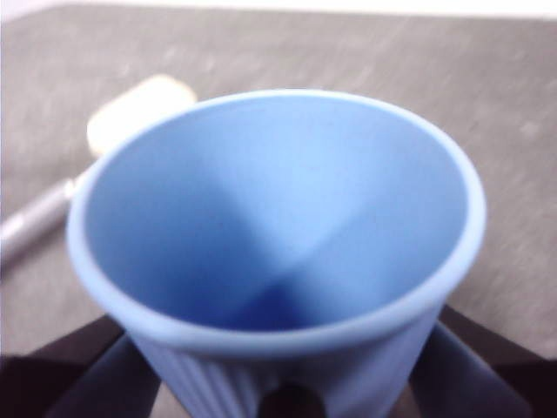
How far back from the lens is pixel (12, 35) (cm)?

61.0 cm.

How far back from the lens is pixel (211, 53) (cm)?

47.6 cm.

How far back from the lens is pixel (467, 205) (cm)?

6.9 cm.

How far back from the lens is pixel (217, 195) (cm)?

11.4 cm.

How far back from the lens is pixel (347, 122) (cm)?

10.4 cm.

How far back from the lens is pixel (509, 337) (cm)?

17.6 cm.

